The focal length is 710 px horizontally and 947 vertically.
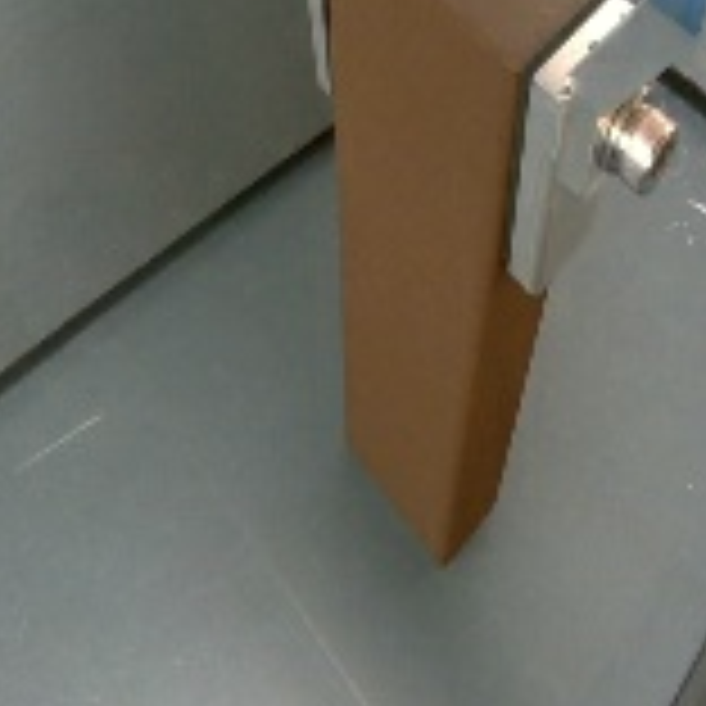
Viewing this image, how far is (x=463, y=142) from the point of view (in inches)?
4.78

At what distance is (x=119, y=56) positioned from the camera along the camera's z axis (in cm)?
26.2

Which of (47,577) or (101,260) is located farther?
(101,260)

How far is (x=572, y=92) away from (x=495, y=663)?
0.495ft

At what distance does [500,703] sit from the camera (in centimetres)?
20.9

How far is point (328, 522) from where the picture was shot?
235 mm

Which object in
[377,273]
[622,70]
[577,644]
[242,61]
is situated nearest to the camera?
[622,70]

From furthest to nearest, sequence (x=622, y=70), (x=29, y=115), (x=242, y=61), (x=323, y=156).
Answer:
1. (x=323, y=156)
2. (x=242, y=61)
3. (x=29, y=115)
4. (x=622, y=70)

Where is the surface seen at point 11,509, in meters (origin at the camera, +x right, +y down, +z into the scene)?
(-0.110, 0.037, 0.240)

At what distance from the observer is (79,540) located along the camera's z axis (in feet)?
0.77

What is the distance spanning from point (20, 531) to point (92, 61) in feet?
0.41

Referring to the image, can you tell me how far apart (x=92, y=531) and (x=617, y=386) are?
0.18 meters

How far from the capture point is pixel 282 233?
0.29 meters

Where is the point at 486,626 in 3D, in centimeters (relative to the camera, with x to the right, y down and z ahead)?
(4.1, 6.3, 21.8)

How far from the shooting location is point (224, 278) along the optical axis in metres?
0.28

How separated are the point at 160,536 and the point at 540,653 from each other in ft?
0.40

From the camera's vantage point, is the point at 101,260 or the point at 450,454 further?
the point at 101,260

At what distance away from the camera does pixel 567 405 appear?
9.89 inches

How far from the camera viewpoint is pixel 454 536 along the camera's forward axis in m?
0.22

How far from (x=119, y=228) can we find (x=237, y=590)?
0.11 meters

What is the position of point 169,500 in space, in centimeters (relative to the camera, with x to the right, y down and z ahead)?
(-5.9, 3.6, 24.0)

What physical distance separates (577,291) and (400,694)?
134 millimetres

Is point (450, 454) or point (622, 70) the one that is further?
point (450, 454)
